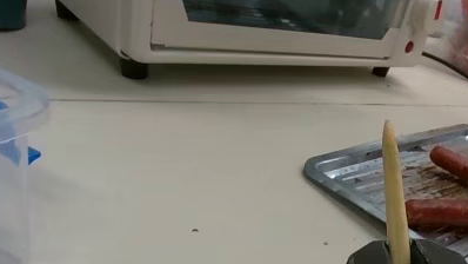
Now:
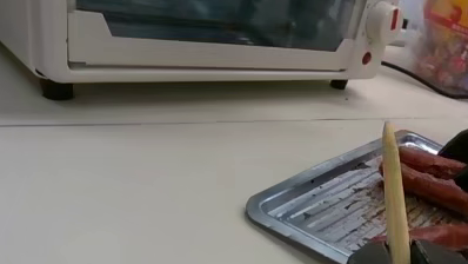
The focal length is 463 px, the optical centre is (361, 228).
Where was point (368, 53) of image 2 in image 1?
[411, 42]
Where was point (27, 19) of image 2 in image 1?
[114, 4]
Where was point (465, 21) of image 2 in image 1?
out of view
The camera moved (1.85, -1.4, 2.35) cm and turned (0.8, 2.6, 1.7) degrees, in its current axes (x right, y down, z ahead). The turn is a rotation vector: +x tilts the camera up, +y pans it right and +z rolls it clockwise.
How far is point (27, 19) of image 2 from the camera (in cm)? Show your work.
Same point in image 1: (114, 4)
Lens distortion: small
With the camera's turn undone = (114, 4) rotated by (-0.8, -2.6, -1.7) degrees = (81, 14)
Disparity in x = 81 − 27 = 54 px
Pixels from centre = 81 − 361 = -280 px
Depth = (focal length × move right − pixels from centre × move ahead) ÷ disparity = (463 × 1.85 − (-280) × 2.35) ÷ 54 = (856.55 − (-658)) ÷ 54 = 1514.55 ÷ 54 = 28.0 cm
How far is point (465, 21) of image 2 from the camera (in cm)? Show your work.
Same point in image 1: out of view, so can't triangulate
Estimated depth ≈ 61.5 cm
